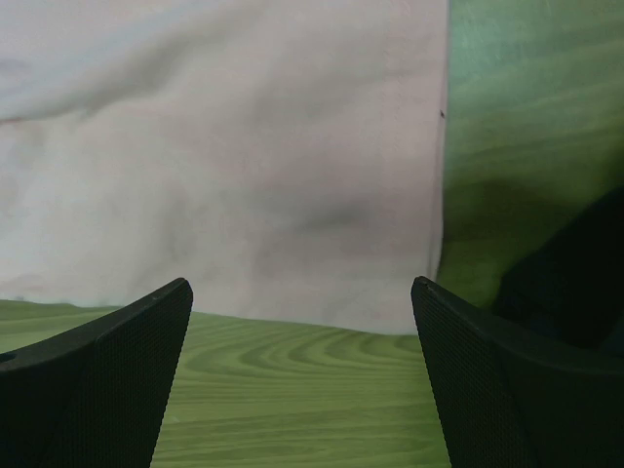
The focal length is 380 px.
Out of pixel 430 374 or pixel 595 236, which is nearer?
pixel 430 374

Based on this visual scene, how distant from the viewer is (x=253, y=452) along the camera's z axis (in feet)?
0.823

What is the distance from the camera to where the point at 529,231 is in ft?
0.600

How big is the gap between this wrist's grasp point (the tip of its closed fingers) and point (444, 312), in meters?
0.057

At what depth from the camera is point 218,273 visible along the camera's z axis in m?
0.207

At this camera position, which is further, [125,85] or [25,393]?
[125,85]

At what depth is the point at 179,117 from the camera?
18.1 centimetres

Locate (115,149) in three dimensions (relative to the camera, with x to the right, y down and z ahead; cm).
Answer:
(-9.9, -4.3, 18.9)

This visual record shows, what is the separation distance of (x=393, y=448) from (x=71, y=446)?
0.208m

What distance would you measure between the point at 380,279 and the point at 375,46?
11.0cm

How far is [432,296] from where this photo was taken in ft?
0.410

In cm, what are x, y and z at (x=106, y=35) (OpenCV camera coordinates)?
(-9.4, -9.1, 17.2)

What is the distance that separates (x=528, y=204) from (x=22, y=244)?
0.268 meters

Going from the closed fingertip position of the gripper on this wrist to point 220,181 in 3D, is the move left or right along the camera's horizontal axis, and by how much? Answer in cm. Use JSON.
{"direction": "left", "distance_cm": 4.1}

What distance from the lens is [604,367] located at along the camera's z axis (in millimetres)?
62

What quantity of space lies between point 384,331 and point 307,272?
5.4cm

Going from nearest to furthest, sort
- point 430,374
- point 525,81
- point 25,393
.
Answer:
point 25,393 → point 430,374 → point 525,81

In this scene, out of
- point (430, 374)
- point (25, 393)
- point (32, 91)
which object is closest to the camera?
point (25, 393)

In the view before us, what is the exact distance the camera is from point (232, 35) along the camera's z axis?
6.57 inches

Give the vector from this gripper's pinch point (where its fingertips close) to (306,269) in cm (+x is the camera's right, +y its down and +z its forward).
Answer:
(0.2, -0.2, 5.2)

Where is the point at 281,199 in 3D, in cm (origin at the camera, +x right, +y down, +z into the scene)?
(-1.7, -1.8, 19.0)

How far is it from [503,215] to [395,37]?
9.6 cm

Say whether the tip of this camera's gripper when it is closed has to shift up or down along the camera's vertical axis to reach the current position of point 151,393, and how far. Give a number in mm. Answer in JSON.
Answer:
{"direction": "down", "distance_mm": 28}

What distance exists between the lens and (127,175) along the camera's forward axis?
193 millimetres

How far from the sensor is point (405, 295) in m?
0.201

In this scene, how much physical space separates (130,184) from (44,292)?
90 millimetres

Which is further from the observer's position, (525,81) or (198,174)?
(198,174)
